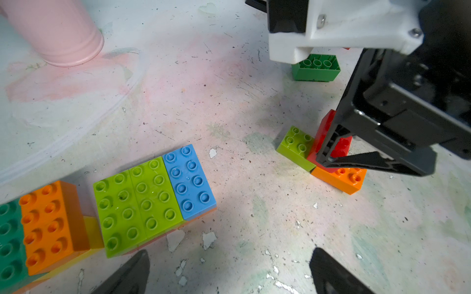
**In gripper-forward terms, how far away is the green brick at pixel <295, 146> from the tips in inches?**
about 4.7 inches

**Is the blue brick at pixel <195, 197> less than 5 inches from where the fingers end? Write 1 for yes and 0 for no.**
1

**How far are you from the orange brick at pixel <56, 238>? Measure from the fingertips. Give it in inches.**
about 5.8 inches

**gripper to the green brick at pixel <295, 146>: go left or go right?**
right

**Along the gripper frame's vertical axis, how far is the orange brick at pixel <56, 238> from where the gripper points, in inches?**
down by 1.1 inches

